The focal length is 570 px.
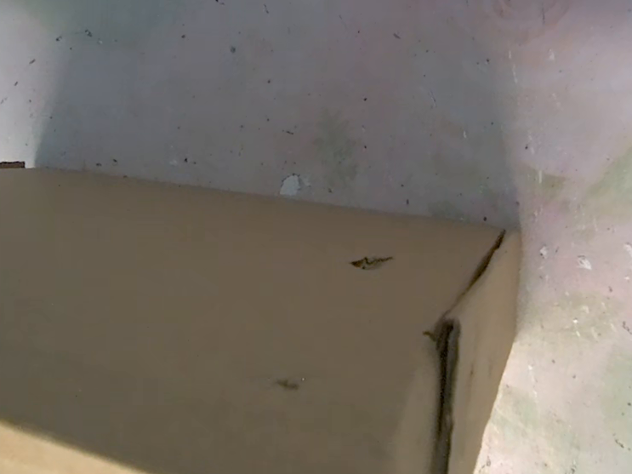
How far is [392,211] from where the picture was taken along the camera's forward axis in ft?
0.921

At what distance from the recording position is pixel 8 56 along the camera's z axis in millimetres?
371

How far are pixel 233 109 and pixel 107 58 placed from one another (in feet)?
0.285

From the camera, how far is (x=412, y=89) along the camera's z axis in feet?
0.891

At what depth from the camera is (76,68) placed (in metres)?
0.351

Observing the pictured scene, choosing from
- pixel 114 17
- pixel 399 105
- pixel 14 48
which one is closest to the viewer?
pixel 399 105

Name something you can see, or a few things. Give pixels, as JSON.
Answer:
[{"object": "box", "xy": [50, 306]}]

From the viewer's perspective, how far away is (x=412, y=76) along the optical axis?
27.1cm

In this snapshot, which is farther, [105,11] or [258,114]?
[105,11]

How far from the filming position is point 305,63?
0.961 feet

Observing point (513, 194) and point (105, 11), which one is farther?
point (105, 11)

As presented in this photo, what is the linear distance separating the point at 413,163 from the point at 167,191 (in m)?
0.124

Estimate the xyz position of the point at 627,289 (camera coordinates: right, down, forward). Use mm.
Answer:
(139, 22, 241)

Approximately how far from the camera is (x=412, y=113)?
0.273 m

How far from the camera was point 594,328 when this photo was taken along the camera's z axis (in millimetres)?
248

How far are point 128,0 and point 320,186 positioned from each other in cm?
15.1

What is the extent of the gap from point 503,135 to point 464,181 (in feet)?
0.089

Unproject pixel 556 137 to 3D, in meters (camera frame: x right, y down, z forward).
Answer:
(0.110, -0.042, 0.247)
